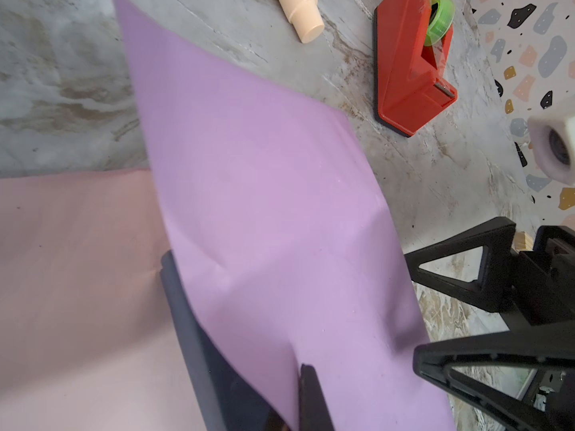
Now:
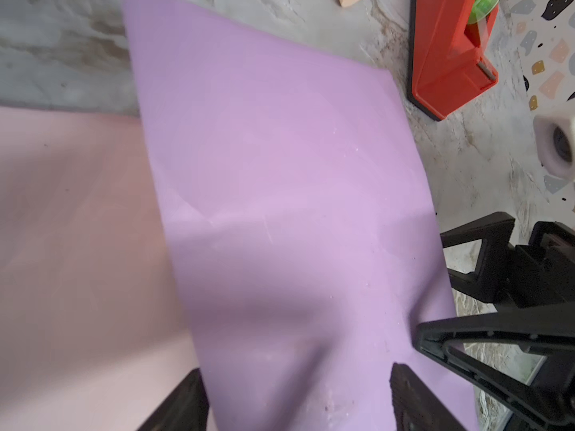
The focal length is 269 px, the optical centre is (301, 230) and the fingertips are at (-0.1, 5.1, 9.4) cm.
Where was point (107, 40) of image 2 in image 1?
[75, 104]
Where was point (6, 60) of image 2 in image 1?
out of view
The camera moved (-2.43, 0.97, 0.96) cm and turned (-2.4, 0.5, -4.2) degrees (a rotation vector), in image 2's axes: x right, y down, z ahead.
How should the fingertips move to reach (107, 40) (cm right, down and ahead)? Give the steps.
Same point in image 1: (75, 104)
Lens distortion: small, but non-square pixels can throw off triangulation
Depth ≈ 14.3 cm
Right of the camera ≈ -10.3 cm
Down from the camera ≈ -9.5 cm
From the fingertips = (right, down, depth) − fingertips = (-10.3, -9.5, 14.3) − (-0.1, 5.1, 9.4) = (-10.2, -14.6, 4.9) cm
Between the fingers? no
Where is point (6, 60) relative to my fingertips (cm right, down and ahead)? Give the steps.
Same point in image 1: out of view, so can't triangulate
Depth ≈ 12.1 cm
Right of the camera ≈ -13.2 cm
Down from the camera ≈ -7.2 cm
From the fingertips = (right, down, depth) − fingertips = (-13.2, -7.2, 12.1) − (-0.1, 5.1, 9.4) = (-13.1, -12.3, 2.7) cm
Between the fingers? no
